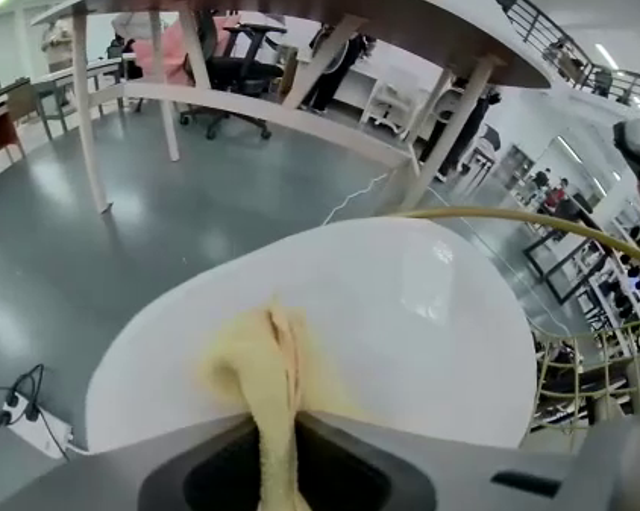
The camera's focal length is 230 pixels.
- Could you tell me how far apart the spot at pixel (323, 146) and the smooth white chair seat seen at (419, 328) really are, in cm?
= 179.4
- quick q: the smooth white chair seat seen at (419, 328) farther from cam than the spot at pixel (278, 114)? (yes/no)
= no
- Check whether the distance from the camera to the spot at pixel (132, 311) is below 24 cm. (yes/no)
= no
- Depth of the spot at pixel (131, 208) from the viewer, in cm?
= 73.9
